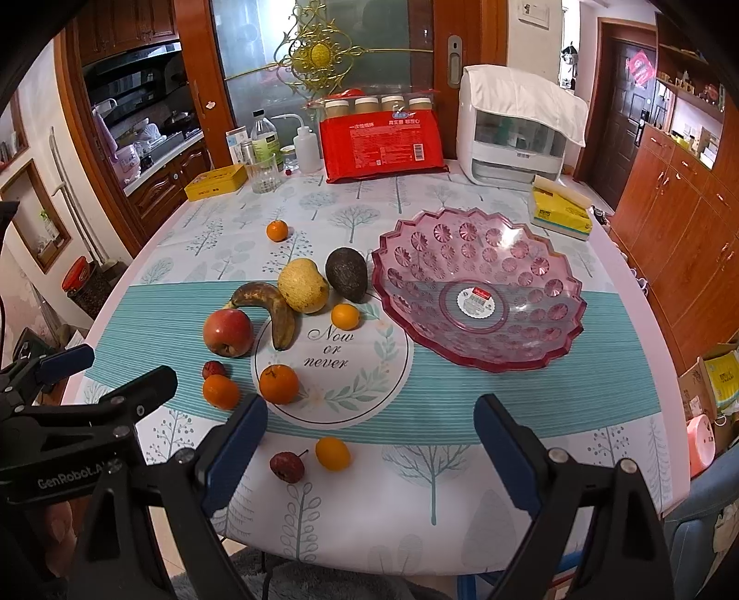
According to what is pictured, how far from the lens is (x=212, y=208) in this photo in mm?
615

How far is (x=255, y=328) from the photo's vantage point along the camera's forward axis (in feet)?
1.213

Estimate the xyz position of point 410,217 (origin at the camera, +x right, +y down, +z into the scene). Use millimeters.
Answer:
(76, -191, 509)

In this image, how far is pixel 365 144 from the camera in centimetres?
55.0

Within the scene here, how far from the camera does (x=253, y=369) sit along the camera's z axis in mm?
331

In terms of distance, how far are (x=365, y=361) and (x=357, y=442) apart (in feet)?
0.322

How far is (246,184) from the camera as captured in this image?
26.74 inches

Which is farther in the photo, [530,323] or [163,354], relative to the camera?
[163,354]

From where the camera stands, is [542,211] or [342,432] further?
[542,211]

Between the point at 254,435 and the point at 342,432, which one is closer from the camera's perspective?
the point at 254,435

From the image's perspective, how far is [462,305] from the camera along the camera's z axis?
1.206ft

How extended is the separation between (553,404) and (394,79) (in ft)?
2.708

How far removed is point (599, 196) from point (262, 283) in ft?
11.085

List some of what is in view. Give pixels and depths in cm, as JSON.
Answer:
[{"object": "apple", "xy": [227, 333], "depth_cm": 30.5}]

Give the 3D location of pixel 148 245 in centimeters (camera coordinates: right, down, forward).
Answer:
(-57.7, -18.7, 55.1)

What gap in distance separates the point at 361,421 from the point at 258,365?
0.149 metres

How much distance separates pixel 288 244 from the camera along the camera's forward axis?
478 mm

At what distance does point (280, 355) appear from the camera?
1.122ft
